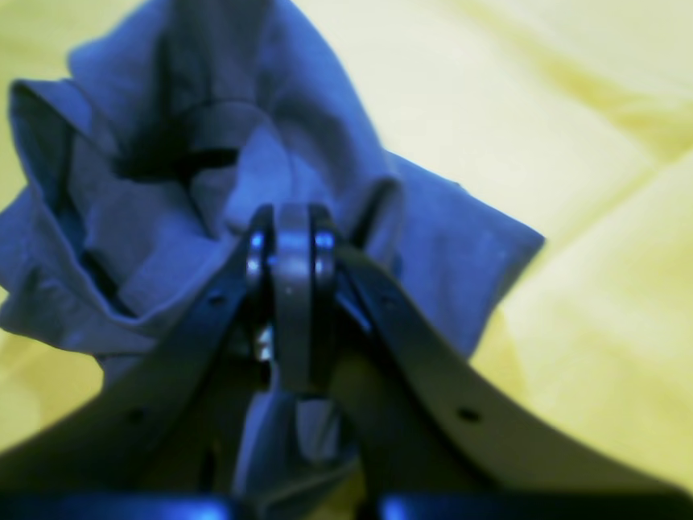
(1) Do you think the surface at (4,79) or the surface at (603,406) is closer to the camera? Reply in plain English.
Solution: The surface at (603,406) sits closer.
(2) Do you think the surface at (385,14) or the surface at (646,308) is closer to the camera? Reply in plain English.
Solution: The surface at (646,308) sits closer.
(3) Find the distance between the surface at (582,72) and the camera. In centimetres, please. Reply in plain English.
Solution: Somewhere near 25.0 cm.
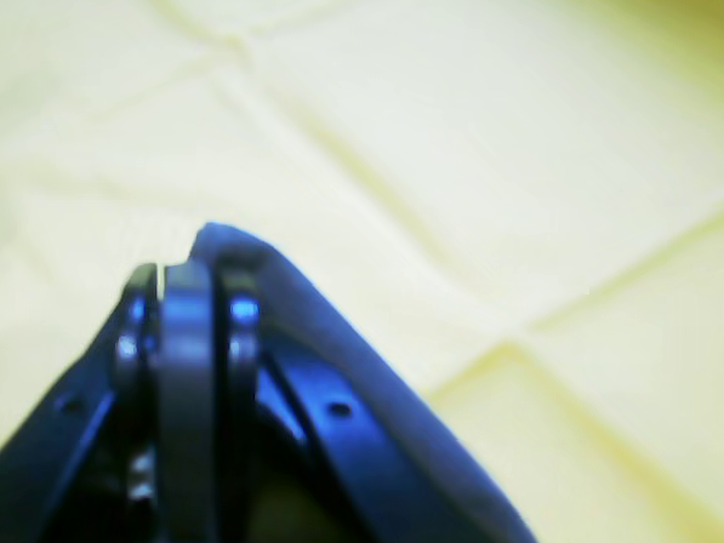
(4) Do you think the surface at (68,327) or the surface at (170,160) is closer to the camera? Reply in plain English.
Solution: The surface at (68,327) sits closer.
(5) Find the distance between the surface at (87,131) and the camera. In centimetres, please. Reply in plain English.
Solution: Somewhere near 36.1 cm.
